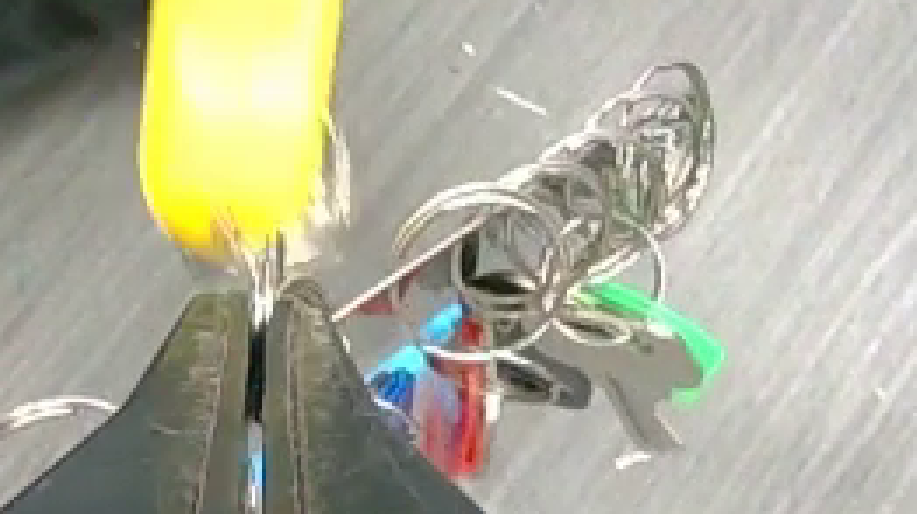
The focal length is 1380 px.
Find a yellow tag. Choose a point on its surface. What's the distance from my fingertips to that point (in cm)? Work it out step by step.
Where the fingertips would meet: at (246, 326), depth: about 14.9 cm
Yellow tag: at (239, 43), depth: about 15.1 cm
Ahead = object depth - fingertip depth = 15.1 - 14.9 = 0.2 cm
Right of the fingertips: about -0.1 cm
Down from the fingertips: about -3.1 cm
Straight-line distance = sqrt(ahead^2 + right^2 + down^2) = sqrt(0.2^2 + (-0.1)^2 + (-3.1)^2) = 3.1 cm
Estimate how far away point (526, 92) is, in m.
0.430
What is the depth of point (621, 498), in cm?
37.5
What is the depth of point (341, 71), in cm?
44.2
